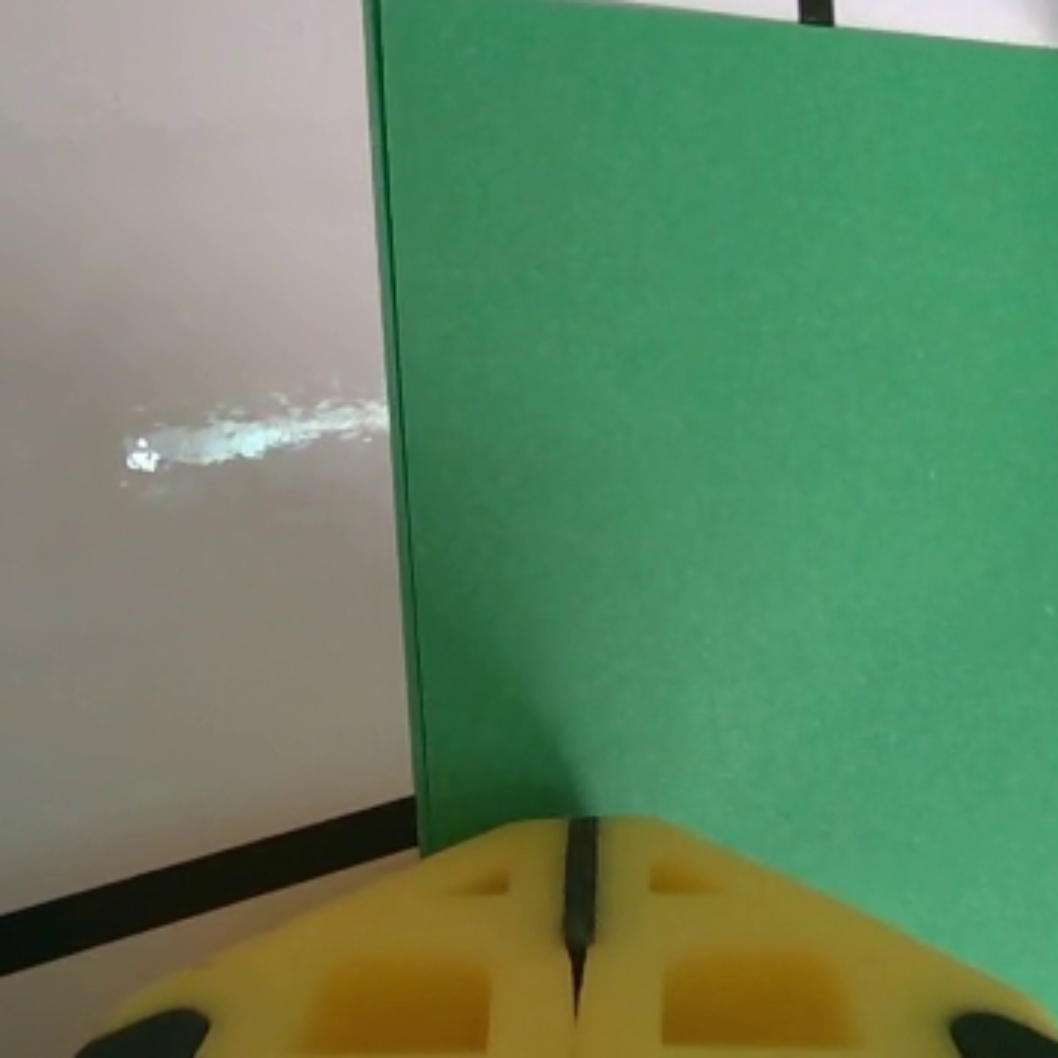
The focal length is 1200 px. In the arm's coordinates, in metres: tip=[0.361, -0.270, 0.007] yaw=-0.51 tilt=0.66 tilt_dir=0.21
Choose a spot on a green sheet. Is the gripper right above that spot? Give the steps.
Green sheet: at (811, 412)
Spot straight below the gripper: (563, 867)
Offset right in the picture ≈ 0.024 m
Offset up in the picture ≈ 0.036 m
Picture right, in the arm's axes = (cos(yaw), sin(yaw)) = (cos(-0.51), sin(-0.51)) = (0.873, -0.488)
Picture up, in the arm's axes = (-sin(yaw), cos(yaw)) = (0.488, 0.873)
Move = offset right × picture right + offset up × picture up = 0.024 × (0.873, -0.488) + 0.036 × (0.488, 0.873) = (0.039, 0.020) m
Target = tip + move = (0.361, -0.270) + (0.039, 0.020) = (0.400, -0.250) m
Distance to move = √(0.039² + 0.020²) = 0.044 m
Lined up (within 0.02 m)? 0.044 ≥ 0.02, so no
